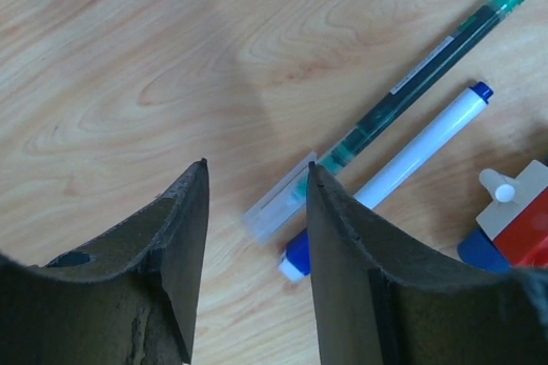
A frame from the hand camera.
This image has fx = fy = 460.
[INFO] tool tip to the blue cap at (482,89) (centimeters): 9.1
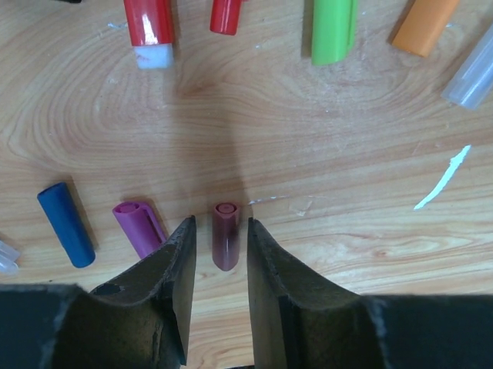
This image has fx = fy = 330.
[INFO] tool tip to the purple pen cap at (134,214) (centimeters): 3.9
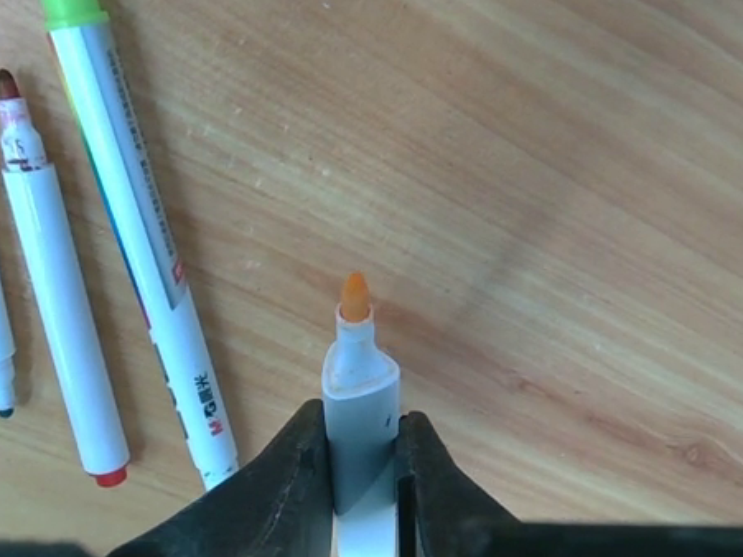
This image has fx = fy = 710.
[INFO] tool tip to the green cap at (73,9) (centimeters): 9.2
